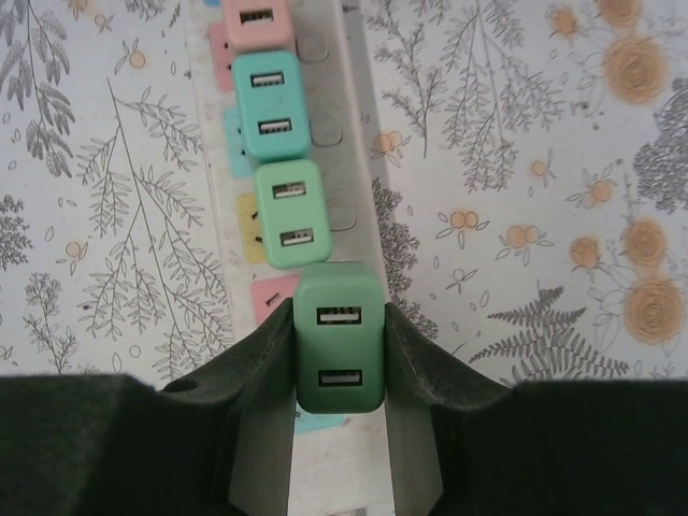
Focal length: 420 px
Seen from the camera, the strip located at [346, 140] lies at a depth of 20.7cm.
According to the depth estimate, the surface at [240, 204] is 20.1cm from the camera.
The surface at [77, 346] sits 22.1cm from the camera.
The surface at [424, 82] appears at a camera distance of 24.3cm.
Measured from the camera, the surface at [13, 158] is 21.9cm away.
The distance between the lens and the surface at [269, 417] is 9.3cm.
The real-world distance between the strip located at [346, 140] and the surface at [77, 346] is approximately 17.7cm.
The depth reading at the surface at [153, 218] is 22.6cm.
